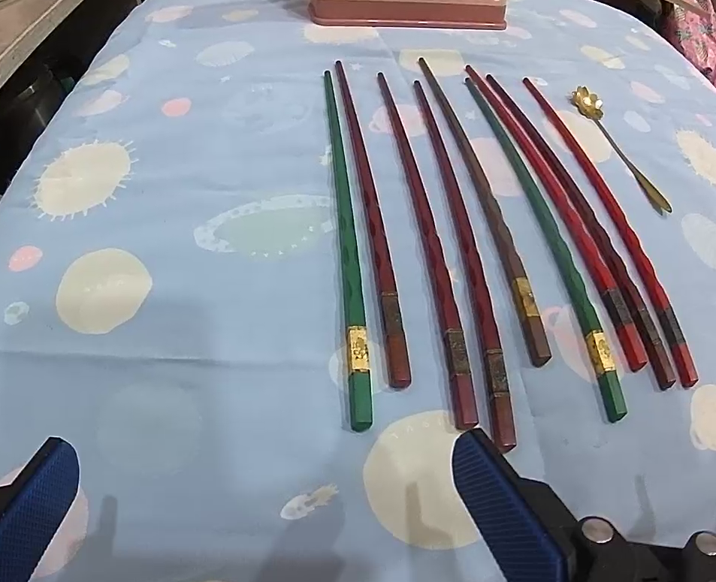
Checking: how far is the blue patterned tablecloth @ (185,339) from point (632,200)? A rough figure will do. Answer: 0.26 metres
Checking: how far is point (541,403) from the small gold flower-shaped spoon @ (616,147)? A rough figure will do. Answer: 0.21 metres
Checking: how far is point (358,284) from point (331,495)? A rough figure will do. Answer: 0.09 metres
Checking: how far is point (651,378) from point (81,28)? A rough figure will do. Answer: 0.73 metres
